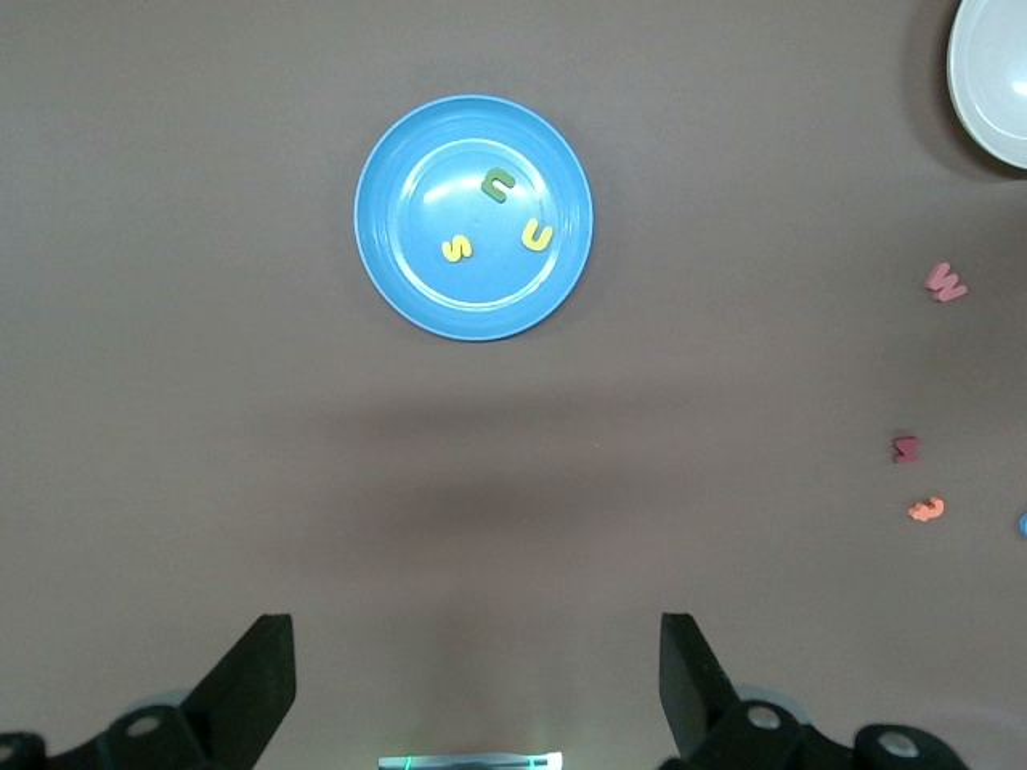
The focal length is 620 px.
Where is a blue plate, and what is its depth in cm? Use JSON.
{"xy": [472, 209], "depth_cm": 52.8}
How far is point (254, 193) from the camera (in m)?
0.527
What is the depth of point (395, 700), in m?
0.638
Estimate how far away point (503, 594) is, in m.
0.613
